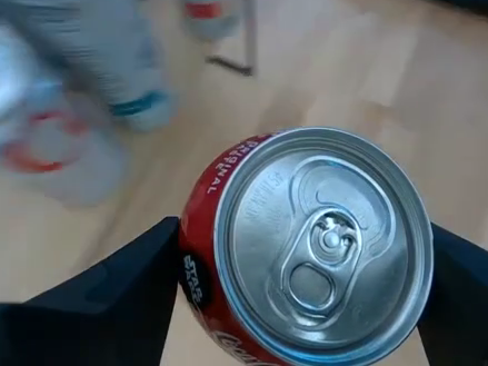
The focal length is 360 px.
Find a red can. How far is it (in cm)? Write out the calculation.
Position in the image: (312, 243)
Edge pixels: (180, 246), (432, 246)
Size in pixels = 432 − 180 = 252 px
True size ≈ 5.8 cm
Depth = focal length × true size / size in pixels = 360 × 5.8 / 252 = 8.3 cm
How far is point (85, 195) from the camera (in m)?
0.267
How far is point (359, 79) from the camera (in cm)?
47.4
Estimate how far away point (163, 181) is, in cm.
43.7
